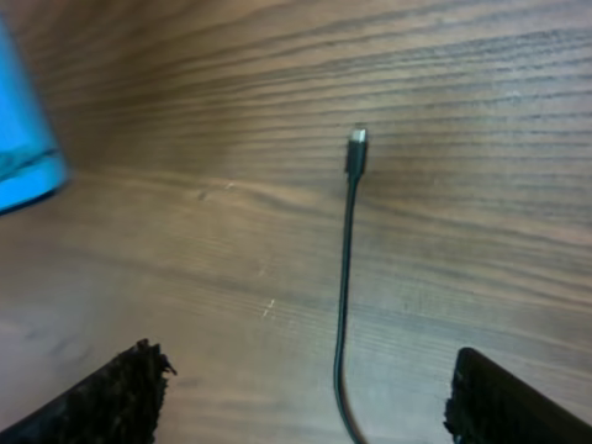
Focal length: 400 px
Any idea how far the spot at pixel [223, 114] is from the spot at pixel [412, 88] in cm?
12.3
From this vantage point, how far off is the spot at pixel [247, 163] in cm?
27.1
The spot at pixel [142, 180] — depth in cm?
30.3
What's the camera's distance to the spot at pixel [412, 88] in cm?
22.5
